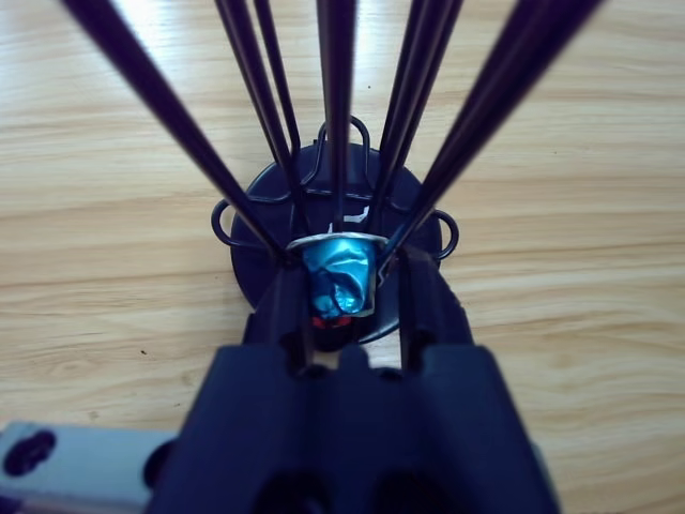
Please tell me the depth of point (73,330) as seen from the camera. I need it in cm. around 16.0 centimetres
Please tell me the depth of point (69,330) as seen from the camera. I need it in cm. around 16.0 centimetres
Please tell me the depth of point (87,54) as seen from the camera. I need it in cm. around 18.3 centimetres
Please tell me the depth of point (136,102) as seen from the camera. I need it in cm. around 18.1 centimetres
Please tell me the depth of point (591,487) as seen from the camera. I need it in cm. around 16.5 centimetres
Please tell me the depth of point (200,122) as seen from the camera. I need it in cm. around 18.1 centimetres
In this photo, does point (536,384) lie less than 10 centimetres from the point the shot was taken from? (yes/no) no
